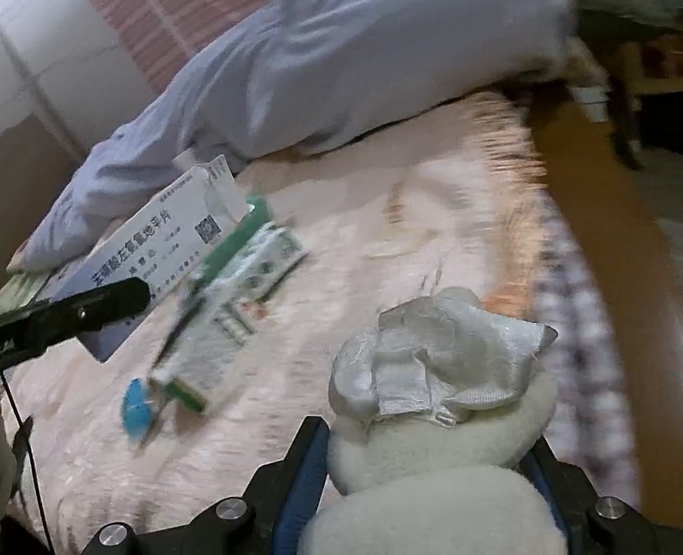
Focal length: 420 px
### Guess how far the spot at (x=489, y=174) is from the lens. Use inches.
11.3 inches, roughly.

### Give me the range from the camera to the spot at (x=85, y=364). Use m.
Looks like 0.536 meters.

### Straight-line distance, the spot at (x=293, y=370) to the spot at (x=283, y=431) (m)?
About 0.052 meters, straight-line.

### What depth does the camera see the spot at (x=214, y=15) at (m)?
Somewhere near 1.349 meters.

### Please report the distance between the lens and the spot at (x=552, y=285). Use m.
Close to 0.191 meters.

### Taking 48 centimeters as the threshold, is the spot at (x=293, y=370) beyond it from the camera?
No.

